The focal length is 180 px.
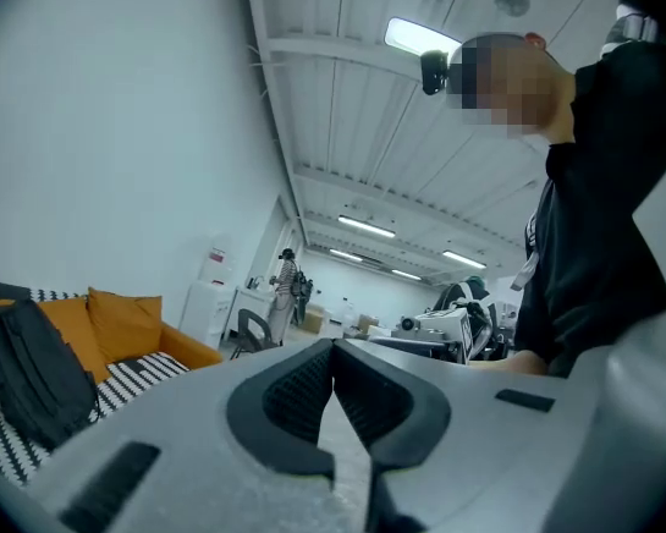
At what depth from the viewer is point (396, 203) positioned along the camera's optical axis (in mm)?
2685

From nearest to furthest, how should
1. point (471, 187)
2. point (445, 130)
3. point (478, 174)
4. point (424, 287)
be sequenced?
1. point (445, 130)
2. point (478, 174)
3. point (471, 187)
4. point (424, 287)

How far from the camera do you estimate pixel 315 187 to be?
3.154 meters

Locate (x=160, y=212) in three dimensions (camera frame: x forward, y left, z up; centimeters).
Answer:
(88.5, 110.1, 32.6)

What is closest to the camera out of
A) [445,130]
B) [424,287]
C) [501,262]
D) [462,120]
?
[462,120]

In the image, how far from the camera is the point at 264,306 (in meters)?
2.507

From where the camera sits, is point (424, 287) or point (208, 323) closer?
point (208, 323)

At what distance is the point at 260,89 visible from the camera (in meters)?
1.260

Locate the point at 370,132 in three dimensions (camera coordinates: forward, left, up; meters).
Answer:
(1.712, -0.426, 1.466)

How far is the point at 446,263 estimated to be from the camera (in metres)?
4.067

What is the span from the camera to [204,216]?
1.340 m

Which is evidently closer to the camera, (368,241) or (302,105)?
(302,105)

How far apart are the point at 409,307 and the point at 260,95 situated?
5027mm

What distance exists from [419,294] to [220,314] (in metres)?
4.507

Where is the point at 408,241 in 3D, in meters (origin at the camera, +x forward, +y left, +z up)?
(4.190, -1.805, 0.579)

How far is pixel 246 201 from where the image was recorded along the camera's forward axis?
1922mm

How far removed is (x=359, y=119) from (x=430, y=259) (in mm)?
3569

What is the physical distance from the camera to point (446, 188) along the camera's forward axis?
2.188m

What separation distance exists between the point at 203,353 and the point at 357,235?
12.415 ft

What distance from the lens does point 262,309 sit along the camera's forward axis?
2502 mm

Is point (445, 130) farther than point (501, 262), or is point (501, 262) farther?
point (501, 262)

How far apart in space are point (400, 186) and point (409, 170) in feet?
1.234

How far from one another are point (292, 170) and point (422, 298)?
167.93 inches
